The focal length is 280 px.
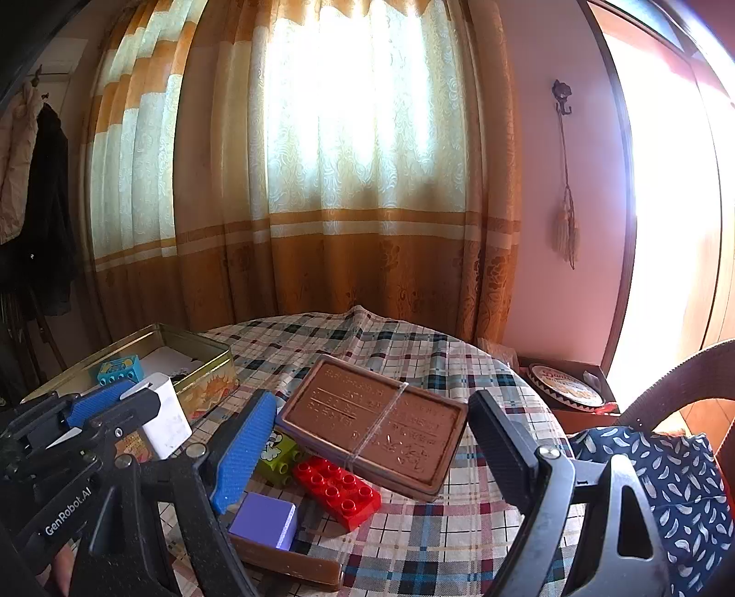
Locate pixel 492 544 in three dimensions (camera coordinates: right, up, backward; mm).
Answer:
(76, -144, -121)

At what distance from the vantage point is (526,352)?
31.26 inches

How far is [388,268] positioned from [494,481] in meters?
0.556

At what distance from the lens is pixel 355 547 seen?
0.137m

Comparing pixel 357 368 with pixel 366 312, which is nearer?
pixel 357 368

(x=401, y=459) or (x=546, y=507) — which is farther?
(x=401, y=459)

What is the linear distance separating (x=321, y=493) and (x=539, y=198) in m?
0.831

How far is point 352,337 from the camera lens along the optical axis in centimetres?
40.9

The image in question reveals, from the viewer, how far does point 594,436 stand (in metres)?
0.266

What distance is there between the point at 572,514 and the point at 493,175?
62.1 centimetres

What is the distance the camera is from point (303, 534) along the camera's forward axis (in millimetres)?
145

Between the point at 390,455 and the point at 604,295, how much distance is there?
0.974m

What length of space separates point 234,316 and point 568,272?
1049 mm

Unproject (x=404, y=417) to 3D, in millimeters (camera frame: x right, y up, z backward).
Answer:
(13, -40, -106)

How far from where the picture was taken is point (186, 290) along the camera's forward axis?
0.710m

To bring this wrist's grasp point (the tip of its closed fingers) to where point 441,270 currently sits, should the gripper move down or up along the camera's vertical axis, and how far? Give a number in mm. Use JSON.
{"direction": "up", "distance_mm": 149}

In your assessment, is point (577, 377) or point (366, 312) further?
point (577, 377)

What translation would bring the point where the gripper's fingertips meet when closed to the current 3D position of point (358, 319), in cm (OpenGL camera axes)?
(-2.2, 3.2, -32.0)

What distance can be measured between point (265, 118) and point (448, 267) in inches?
25.48

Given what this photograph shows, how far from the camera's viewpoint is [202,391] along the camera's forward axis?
0.833 ft

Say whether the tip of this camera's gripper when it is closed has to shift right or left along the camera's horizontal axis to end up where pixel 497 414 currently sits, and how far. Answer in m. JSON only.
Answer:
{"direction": "right", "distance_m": 0.044}

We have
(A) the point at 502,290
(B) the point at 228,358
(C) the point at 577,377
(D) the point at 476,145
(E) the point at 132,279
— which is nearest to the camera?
(B) the point at 228,358

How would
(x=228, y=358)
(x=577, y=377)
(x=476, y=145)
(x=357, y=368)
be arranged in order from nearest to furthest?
(x=357, y=368) < (x=228, y=358) < (x=476, y=145) < (x=577, y=377)

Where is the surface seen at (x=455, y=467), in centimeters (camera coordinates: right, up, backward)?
(6.7, -12.0, -19.4)

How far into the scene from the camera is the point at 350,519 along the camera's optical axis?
0.473 ft

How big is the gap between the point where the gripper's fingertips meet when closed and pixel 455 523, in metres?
0.117

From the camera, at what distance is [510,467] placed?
0.071 m
